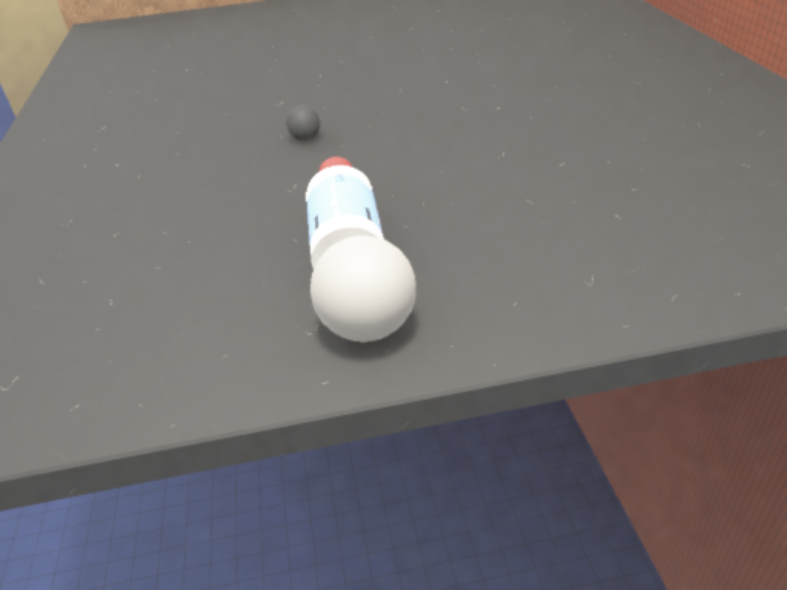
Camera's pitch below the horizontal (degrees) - 39 deg
